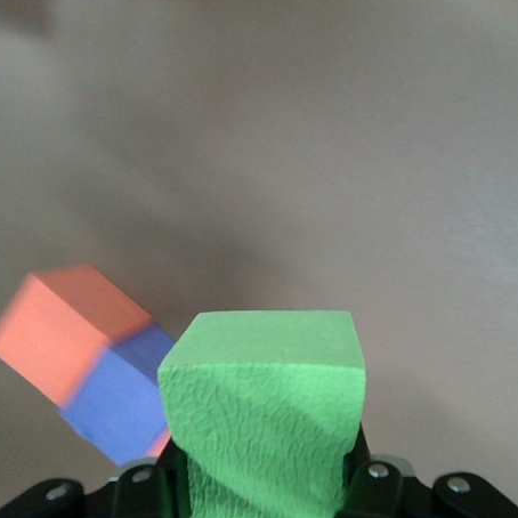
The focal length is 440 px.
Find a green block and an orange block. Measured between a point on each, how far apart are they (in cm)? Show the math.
Green block: at (264, 387), depth ≈ 12.4 cm
Orange block: at (67, 312), depth ≈ 26.5 cm
Difference in the image plane ≈ 13.0 cm
Depth difference = 26.5 - 12.4 = 14.1 cm
Total distance = sqrt(difference in the image plane^2 + depth difference^2) = sqrt(13.0^2 + 14.1^2) = 19.2 cm
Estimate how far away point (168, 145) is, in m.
0.305
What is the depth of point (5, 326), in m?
0.274
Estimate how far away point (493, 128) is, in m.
0.273
